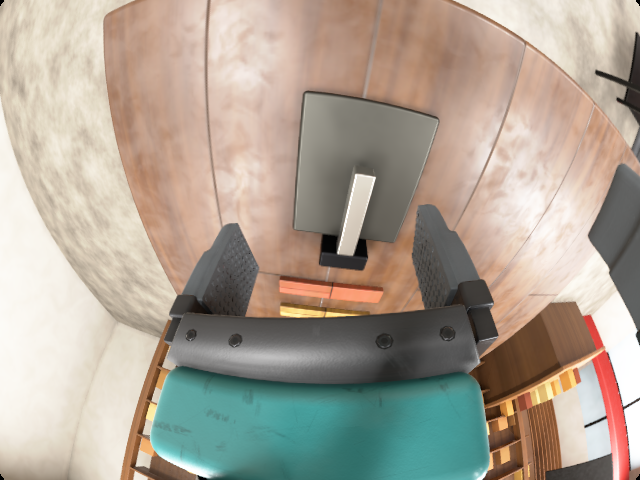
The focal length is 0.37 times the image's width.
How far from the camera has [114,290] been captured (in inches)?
89.67

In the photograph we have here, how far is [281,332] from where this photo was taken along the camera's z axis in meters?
0.065

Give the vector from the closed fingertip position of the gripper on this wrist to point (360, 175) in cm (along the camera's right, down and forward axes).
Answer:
(2.8, -5.3, 5.6)

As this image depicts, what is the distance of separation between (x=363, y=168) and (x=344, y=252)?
3.58 inches

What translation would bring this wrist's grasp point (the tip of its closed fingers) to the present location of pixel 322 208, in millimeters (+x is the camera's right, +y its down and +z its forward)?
(-2, -32, 111)

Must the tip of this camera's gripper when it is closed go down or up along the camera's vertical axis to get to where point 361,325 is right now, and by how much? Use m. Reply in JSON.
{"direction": "down", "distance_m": 0.024}

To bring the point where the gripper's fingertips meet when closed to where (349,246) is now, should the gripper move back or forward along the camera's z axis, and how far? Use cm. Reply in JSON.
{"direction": "forward", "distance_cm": 11.0}

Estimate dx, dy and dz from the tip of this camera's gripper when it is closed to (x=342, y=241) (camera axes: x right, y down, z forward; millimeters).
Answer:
(18, 1, 106)

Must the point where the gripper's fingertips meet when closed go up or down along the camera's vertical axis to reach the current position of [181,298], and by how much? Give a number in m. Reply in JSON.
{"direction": "down", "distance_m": 0.025}

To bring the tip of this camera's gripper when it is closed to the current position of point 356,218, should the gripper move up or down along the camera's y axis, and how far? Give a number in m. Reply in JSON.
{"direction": "up", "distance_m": 0.020}

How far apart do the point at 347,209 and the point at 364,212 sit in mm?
16

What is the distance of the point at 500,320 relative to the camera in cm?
41.3

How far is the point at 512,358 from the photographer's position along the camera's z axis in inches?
79.55

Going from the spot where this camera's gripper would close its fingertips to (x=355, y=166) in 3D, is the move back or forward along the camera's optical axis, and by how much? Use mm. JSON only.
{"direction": "forward", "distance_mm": 66}

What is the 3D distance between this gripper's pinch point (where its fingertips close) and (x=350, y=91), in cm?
13.0

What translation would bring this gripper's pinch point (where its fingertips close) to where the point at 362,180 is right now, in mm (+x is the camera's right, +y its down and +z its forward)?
(30, -49, 59)

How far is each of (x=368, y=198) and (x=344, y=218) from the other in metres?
0.032

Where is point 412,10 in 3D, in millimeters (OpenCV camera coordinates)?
(72, -179, 114)

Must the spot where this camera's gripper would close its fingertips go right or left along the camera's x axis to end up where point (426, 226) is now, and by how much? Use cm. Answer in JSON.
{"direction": "right", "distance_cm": 4.3}

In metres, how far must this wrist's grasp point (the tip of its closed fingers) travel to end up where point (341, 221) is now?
0.123
